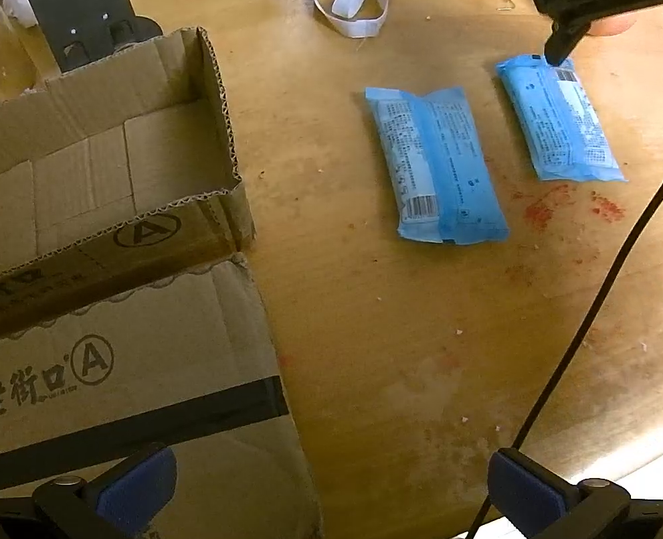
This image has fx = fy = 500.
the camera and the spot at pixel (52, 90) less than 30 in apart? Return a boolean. True
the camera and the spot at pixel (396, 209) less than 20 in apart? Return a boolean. True
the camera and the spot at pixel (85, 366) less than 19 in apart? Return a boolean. True
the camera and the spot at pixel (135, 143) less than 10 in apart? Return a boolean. False
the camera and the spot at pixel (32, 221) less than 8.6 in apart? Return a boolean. False
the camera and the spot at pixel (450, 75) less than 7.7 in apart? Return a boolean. False
